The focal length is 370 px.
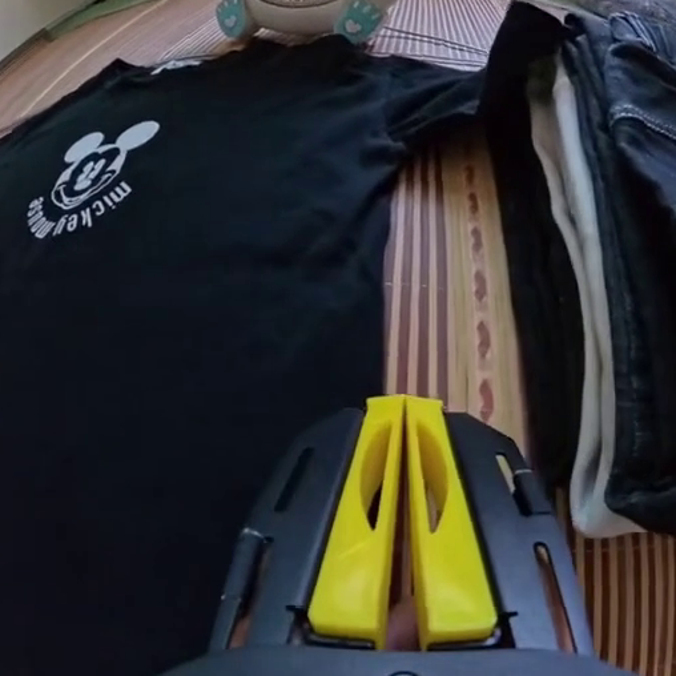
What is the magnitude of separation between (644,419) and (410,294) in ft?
0.518

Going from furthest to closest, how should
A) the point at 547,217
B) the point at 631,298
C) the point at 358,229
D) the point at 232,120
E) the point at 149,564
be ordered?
the point at 232,120 → the point at 358,229 → the point at 547,217 → the point at 149,564 → the point at 631,298

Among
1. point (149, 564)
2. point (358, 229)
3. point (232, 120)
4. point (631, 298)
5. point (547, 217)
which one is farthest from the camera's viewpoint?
point (232, 120)

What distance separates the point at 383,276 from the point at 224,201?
0.141 meters

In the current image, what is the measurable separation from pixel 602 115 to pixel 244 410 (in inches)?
10.53

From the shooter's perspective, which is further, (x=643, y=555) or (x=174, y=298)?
(x=174, y=298)

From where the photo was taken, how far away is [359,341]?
0.218m

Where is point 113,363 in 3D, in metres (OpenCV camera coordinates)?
(-0.145, 0.011, 0.222)

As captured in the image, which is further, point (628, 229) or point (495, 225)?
point (495, 225)

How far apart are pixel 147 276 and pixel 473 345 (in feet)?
0.742

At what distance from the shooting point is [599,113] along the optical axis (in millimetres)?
168

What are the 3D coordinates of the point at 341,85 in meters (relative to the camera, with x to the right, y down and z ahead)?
(-0.007, -0.268, 0.357)

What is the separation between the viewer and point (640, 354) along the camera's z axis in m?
0.114

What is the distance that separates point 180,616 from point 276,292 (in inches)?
7.68

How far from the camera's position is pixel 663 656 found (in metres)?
0.108

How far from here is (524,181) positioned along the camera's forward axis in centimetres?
25.2

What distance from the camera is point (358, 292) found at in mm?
234

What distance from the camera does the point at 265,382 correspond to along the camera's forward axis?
0.687 ft

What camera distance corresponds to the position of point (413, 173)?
11.59 inches

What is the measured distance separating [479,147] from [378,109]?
10.1 centimetres

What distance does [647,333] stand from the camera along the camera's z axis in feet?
0.375

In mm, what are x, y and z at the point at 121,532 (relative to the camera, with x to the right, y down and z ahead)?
(-126, 101, 174)
